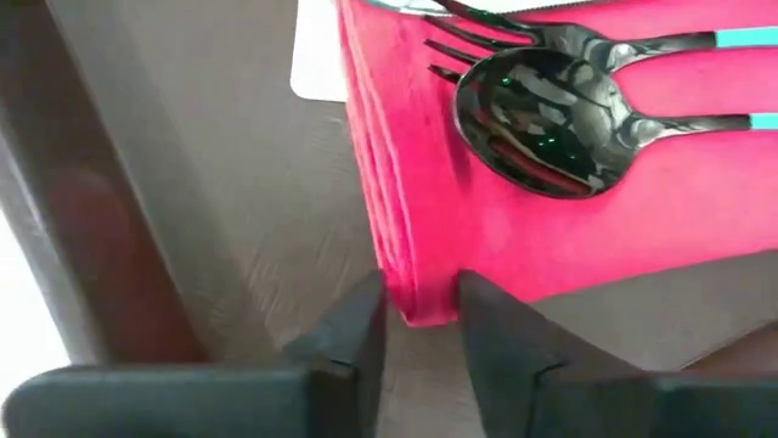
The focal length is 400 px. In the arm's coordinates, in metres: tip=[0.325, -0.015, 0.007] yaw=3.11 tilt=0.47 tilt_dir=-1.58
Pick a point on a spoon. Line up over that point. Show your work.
Spoon: at (550, 125)
Going straight down, the gripper lands at: (428, 290)
Offset right in the image ≈ 0.033 m
Offset up in the image ≈ 0.044 m
Image right, in the arm's axes = (cos(yaw), sin(yaw)) = (cos(3.11), sin(3.11)) = (-1.000, 0.032)
Image up, in the arm's axes = (-sin(yaw), cos(yaw)) = (-0.032, -1.000)
Move = offset right × image right + offset up × image up = 0.033 × (-1.000, 0.032) + 0.044 × (-0.032, -1.000) = (-0.034, -0.043) m
Target = tip + move = (0.325, -0.015) + (-0.034, -0.043) = (0.291, -0.058) m
Distance to move = √((-0.034)² + (-0.043)²) = 0.055 m
Already lined up (within 0.02 m)? 0.055 ≥ 0.02, so no
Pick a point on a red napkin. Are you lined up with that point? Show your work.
Red napkin: at (689, 211)
Going straight down, the gripper lands at: (428, 290)
Offset right in the image ≈ 0.076 m
Offset up in the image ≈ 0.022 m
Image right, in the arm's axes = (cos(yaw), sin(yaw)) = (cos(3.11), sin(3.11)) = (-1.000, 0.032)
Image up, in the arm's axes = (-sin(yaw), cos(yaw)) = (-0.032, -1.000)
Move = offset right × image right + offset up × image up = 0.076 × (-1.000, 0.032) + 0.022 × (-0.032, -1.000) = (-0.077, -0.020) m
Target = tip + move = (0.325, -0.015) + (-0.077, -0.020) = (0.248, -0.035) m
Distance to move = √((-0.077)² + (-0.020)²) = 0.080 m
Lined up (within 0.02 m)? 0.080 ≥ 0.02, so no
